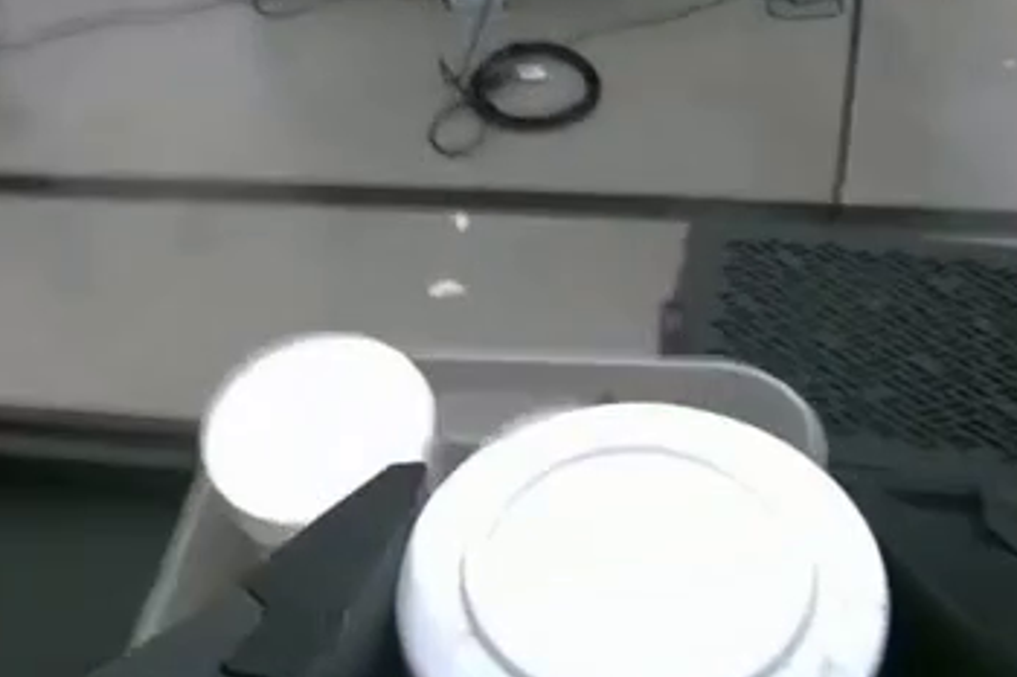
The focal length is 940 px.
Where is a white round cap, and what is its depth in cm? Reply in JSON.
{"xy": [321, 414], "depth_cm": 18.6}
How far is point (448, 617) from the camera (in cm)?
8.5
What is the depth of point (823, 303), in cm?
72.9
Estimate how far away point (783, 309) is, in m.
0.727
